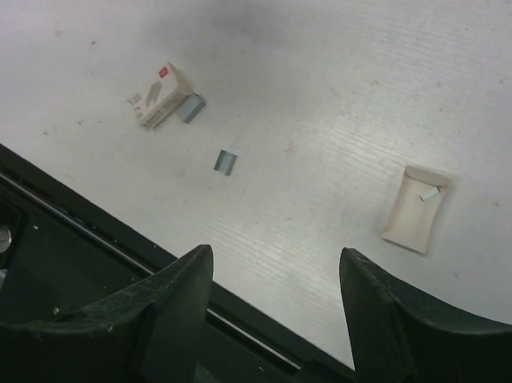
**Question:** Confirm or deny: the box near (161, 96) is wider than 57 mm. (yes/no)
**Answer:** No

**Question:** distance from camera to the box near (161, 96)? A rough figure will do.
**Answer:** 29 cm

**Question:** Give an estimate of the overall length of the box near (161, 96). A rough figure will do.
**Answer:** 6 cm

